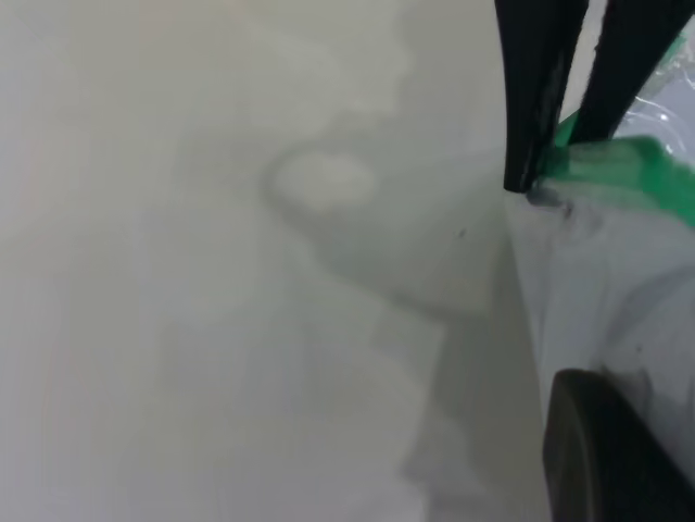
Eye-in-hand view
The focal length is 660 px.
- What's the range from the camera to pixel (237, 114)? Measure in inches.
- Approx. 12.8 in.
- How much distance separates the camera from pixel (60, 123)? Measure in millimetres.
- Approx. 327 mm.
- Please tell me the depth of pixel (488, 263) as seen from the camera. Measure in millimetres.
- Approx. 284 mm.
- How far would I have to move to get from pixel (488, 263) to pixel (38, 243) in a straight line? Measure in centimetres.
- Approx. 19.5 cm.
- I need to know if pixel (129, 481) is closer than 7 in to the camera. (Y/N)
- N.
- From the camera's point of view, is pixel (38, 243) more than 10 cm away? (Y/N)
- Y.
